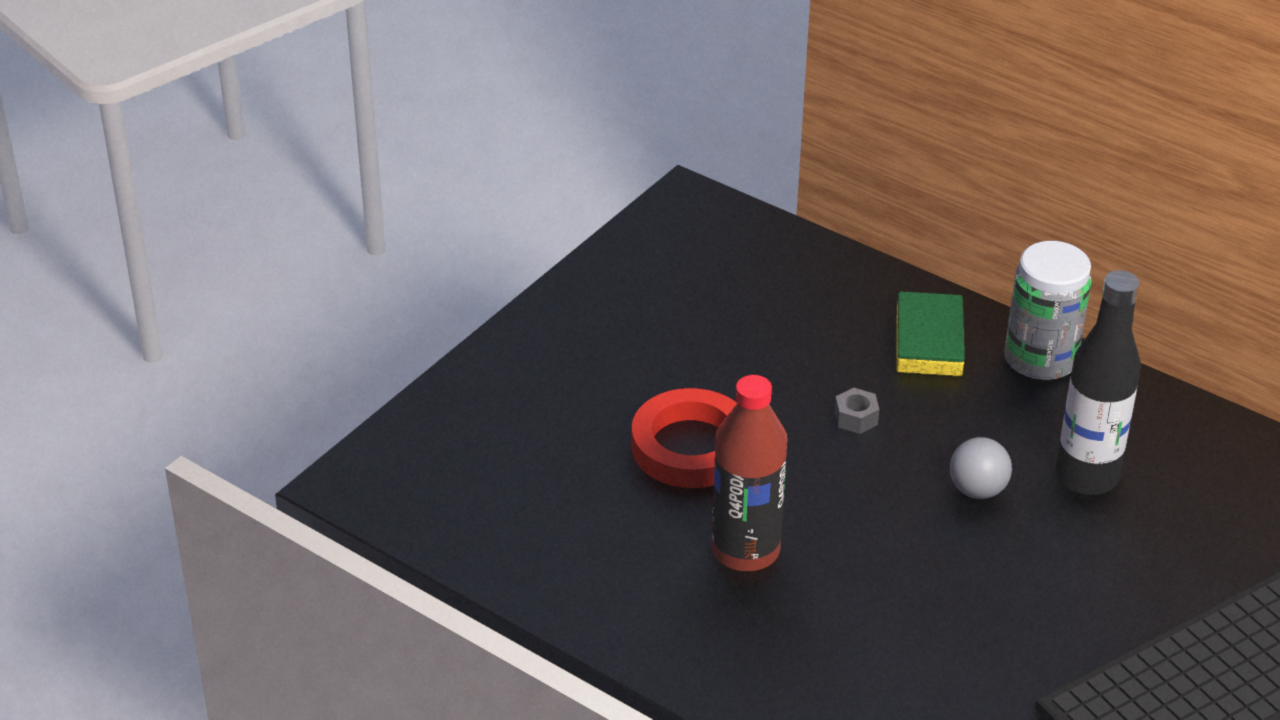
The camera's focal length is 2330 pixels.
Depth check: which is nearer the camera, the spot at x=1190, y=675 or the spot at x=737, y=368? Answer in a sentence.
I'd say the spot at x=1190, y=675.
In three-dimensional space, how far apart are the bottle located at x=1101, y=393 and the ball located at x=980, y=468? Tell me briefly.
Somewhere around 13cm.
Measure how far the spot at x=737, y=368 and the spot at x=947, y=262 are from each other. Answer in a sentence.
They're about 57cm apart.
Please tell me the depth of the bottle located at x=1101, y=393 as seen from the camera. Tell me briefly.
About 209cm from the camera.
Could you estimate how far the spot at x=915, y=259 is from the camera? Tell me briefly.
282cm from the camera.
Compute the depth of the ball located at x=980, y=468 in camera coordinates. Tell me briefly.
Approximately 213cm.
